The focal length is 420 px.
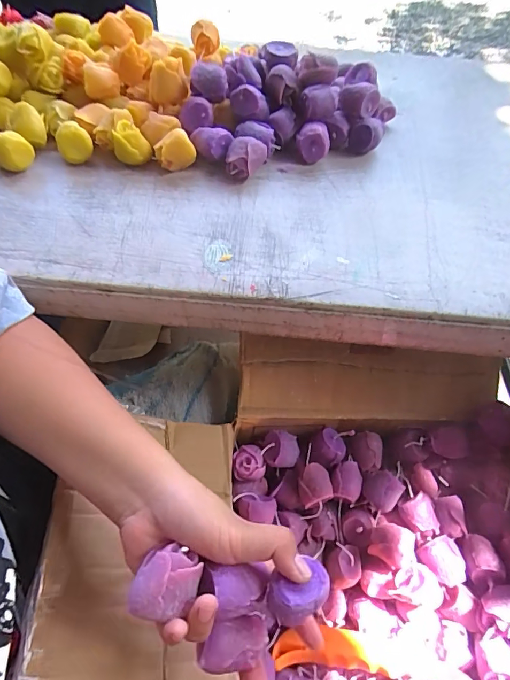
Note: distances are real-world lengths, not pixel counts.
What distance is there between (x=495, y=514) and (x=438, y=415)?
11.3 centimetres

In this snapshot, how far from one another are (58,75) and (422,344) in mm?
497

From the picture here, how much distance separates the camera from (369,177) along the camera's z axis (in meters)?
0.47

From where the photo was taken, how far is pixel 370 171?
478 millimetres

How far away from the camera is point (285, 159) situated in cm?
47.1

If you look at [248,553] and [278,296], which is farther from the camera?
[278,296]

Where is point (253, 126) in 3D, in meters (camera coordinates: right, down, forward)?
(-0.002, -0.231, 0.454)

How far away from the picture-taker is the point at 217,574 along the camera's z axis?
25.5 cm

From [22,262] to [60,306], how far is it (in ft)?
0.16

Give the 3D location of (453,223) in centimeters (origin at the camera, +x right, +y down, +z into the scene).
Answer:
(20.2, -11.8, 42.6)

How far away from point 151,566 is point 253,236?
281 mm

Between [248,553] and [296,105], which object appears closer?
[248,553]

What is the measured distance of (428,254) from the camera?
1.292 feet

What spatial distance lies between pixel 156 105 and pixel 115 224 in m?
0.17

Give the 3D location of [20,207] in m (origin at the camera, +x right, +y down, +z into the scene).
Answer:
(-0.225, -0.127, 0.402)

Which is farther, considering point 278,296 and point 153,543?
point 278,296

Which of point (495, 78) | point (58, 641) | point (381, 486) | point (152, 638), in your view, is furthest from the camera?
point (495, 78)

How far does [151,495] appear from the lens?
10.69 inches

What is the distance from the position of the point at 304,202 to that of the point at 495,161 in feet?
0.85

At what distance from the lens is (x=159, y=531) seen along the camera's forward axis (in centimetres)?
26.7

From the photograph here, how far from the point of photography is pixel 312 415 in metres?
0.46

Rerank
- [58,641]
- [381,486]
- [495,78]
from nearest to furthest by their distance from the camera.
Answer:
[58,641] → [381,486] → [495,78]

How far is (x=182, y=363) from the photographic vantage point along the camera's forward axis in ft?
1.67
